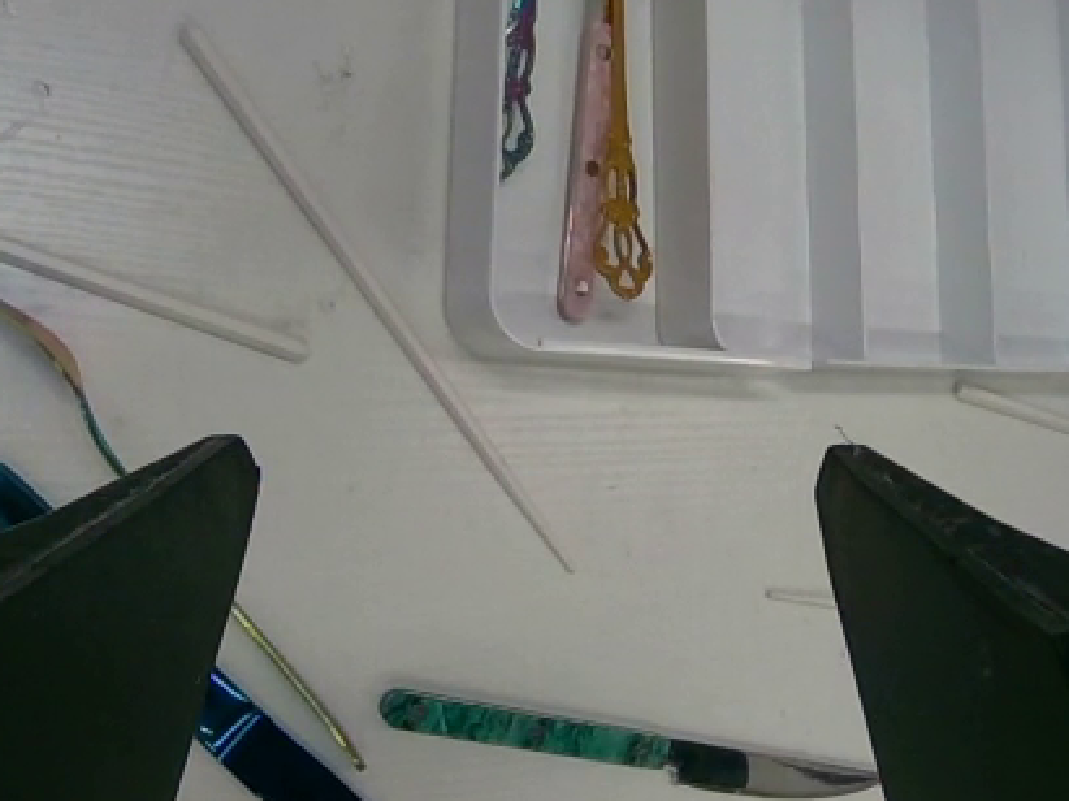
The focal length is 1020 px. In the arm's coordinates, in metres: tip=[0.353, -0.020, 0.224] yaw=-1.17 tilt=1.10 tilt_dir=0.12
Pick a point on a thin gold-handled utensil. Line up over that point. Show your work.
Thin gold-handled utensil: at (89, 422)
Spot straight below the gripper: (247, 478)
Error right in the picture ~ -0.048 m
Error up in the picture ~ 0.016 m
Picture right, in the arm's axes = (cos(yaw), sin(yaw)) = (cos(-1.17), sin(-1.17)) = (0.390, -0.921)
Picture up, in the arm's axes = (-sin(yaw), cos(yaw)) = (0.921, 0.390)
Move = error right * picture right + error up * picture up = -0.048 * (0.390, -0.921) + 0.016 * (0.921, 0.390) = (-0.004, 0.050) m
New position = tip + move = (0.353, -0.020) + (-0.004, 0.050) = (0.349, 0.030) m
Distance to move = sqrt((-0.004)**2 + 0.050**2) = 0.050 m
Lined up to begin with (within 0.02 m)? 0.050 >= 0.02, so no
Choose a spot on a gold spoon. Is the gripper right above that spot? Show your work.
Gold spoon: at (612, 22)
Spot straight below the gripper: (247, 478)
Error right in the picture ~ 0.124 m
Error up in the picture ~ 0.177 m
Picture right, in the arm's axes = (cos(yaw), sin(yaw)) = (cos(-1.17), sin(-1.17)) = (0.390, -0.921)
Picture up, in the arm's axes = (-sin(yaw), cos(yaw)) = (0.921, 0.390)
Move = error right * picture right + error up * picture up = 0.124 * (0.390, -0.921) + 0.177 * (0.921, 0.390) = (0.211, -0.045) m
New position = tip + move = (0.353, -0.020) + (0.211, -0.045) = (0.564, -0.065) m
Distance to move = sqrt(0.211**2 + (-0.045)**2) = 0.216 m
Lined up (within 0.02 m)? 0.216 >= 0.02, so no
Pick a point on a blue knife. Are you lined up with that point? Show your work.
Blue knife: at (274, 773)
Spot straight below the gripper: (247, 478)
Error right in the picture ~ 0.013 m
Error up in the picture ~ -0.093 m
Picture right, in the arm's axes = (cos(yaw), sin(yaw)) = (cos(-1.17), sin(-1.17)) = (0.390, -0.921)
Picture up, in the arm's axes = (-sin(yaw), cos(yaw)) = (0.921, 0.390)
Move = error right * picture right + error up * picture up = 0.013 * (0.390, -0.921) + (-0.093) * (0.921, 0.390) = (-0.081, -0.048) m
New position = tip + move = (0.353, -0.020) + (-0.081, -0.048) = (0.272, -0.068) m
Distance to move = sqrt((-0.081)**2 + (-0.048)**2) = 0.094 m
Lined up (within 0.02 m)? 0.094 >= 0.02, so no
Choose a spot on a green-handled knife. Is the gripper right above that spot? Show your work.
Green-handled knife: at (625, 739)
Spot straight below the gripper: (247, 478)
Error right in the picture ~ 0.142 m
Error up in the picture ~ -0.095 m
Picture right, in the arm's axes = (cos(yaw), sin(yaw)) = (cos(-1.17), sin(-1.17)) = (0.390, -0.921)
Picture up, in the arm's axes = (-sin(yaw), cos(yaw)) = (0.921, 0.390)
Move = error right * picture right + error up * picture up = 0.142 * (0.390, -0.921) + (-0.095) * (0.921, 0.390) = (-0.032, -0.168) m
New position = tip + move = (0.353, -0.020) + (-0.032, -0.168) = (0.321, -0.188) m
Distance to move = sqrt((-0.032)**2 + (-0.168)**2) = 0.171 m
Lined up (within 0.02 m)? 0.171 >= 0.02, so no
